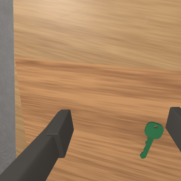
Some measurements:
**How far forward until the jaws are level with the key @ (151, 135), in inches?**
About 1.1in along the axis.

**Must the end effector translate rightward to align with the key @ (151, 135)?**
Yep.

